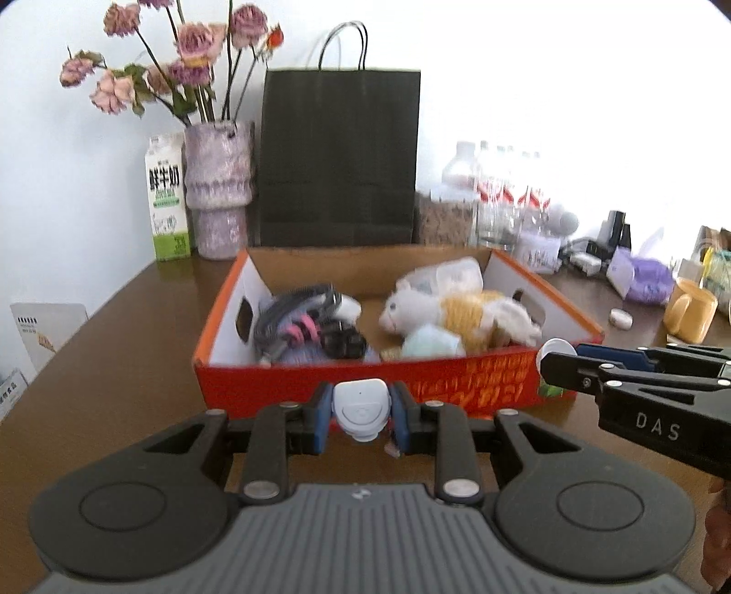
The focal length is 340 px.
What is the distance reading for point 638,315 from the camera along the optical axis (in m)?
0.437

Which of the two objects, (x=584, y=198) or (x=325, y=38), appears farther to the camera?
(x=584, y=198)

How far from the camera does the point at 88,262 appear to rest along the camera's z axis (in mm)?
653

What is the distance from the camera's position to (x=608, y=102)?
1.778ft

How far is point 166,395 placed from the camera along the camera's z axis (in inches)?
10.48

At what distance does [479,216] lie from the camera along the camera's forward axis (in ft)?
1.879

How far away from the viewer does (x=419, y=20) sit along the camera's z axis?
476mm

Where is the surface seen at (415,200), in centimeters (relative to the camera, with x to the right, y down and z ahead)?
(9.1, -17.8, 55.5)

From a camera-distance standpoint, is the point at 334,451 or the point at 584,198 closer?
the point at 334,451

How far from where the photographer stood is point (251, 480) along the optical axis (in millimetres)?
60

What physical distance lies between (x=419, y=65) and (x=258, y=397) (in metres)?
0.629

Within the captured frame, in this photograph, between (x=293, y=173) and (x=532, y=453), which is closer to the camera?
(x=532, y=453)

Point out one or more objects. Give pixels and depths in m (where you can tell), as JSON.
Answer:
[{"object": "yellow mug", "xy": [689, 311]}, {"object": "plush toy", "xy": [457, 315], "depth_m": 0.305}, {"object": "table", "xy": [114, 365], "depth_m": 0.292}, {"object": "box", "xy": [285, 386], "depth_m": 0.209}]

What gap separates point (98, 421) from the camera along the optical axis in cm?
22.2

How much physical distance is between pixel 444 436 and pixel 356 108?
1.719 ft

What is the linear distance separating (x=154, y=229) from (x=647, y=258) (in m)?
0.936

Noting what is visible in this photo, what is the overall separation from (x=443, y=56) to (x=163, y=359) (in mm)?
678

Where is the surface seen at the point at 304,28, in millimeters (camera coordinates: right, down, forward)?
(-109, -519, 474)
